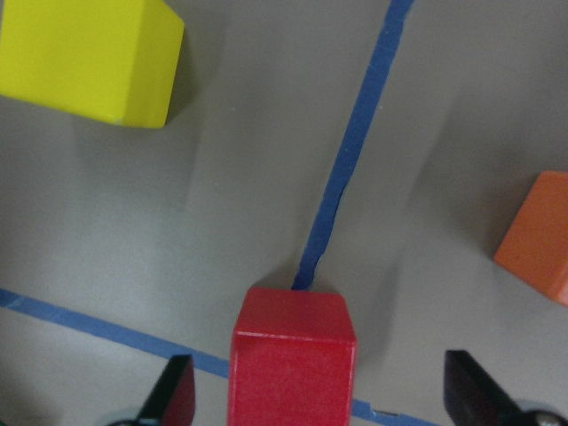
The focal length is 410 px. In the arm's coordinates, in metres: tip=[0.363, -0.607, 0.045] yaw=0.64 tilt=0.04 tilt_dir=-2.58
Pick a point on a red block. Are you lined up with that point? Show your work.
Red block: at (293, 367)
Going straight down, the gripper lands at: (315, 357)
Offset right in the image ≈ -0.009 m
Offset up in the image ≈ -0.003 m
Image right, in the arm's axes = (cos(yaw), sin(yaw)) = (cos(0.64), sin(0.64)) = (0.802, 0.597)
Image up, in the arm's axes = (-sin(yaw), cos(yaw)) = (-0.597, 0.802)
Move = offset right × image right + offset up × image up = -0.009 × (0.802, 0.597) + (-0.003) × (-0.597, 0.802) = (-0.005, -0.008) m
New position = tip + move = (0.363, -0.607) + (-0.005, -0.008) = (0.358, -0.615) m
Length of the move = √((-0.005)² + (-0.008)²) = 0.009 m
Lined up (within 0.02 m)? 0.009 < 0.02, so yes
